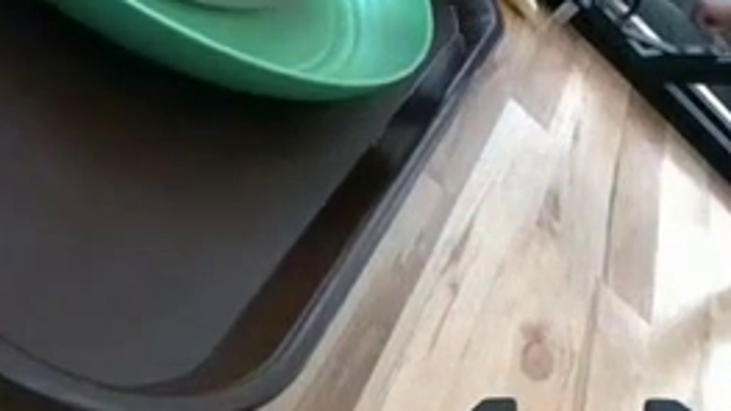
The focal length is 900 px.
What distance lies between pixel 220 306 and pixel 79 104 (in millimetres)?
84

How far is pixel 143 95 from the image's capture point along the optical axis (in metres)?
0.340

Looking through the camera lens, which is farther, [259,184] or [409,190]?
[409,190]

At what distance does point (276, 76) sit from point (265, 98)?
0.060m

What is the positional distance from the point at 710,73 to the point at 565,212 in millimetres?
299

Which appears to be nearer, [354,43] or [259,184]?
[259,184]

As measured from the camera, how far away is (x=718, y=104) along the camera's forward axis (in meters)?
0.782

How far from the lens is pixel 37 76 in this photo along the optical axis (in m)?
0.314

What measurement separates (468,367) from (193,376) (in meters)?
0.132

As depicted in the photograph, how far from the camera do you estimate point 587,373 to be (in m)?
0.414

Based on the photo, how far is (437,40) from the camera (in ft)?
1.712

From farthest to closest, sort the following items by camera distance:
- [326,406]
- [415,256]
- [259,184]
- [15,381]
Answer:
[415,256], [259,184], [326,406], [15,381]

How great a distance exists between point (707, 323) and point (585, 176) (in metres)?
0.122

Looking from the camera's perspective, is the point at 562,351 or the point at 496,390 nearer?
the point at 496,390

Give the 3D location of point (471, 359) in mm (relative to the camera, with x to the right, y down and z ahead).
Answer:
(44, 63, 366)

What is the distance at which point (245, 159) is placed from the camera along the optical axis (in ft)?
1.152

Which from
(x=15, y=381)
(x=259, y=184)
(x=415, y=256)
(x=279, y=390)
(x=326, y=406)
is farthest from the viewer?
(x=415, y=256)

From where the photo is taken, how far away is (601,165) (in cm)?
59.4

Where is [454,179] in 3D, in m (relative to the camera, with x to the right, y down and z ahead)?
(0.045, -0.013, 0.450)

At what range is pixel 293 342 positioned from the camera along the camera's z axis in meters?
0.278

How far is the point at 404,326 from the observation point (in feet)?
1.155

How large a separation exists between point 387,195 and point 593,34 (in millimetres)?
441

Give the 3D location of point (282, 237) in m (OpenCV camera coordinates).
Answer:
(-0.029, 0.012, 0.334)
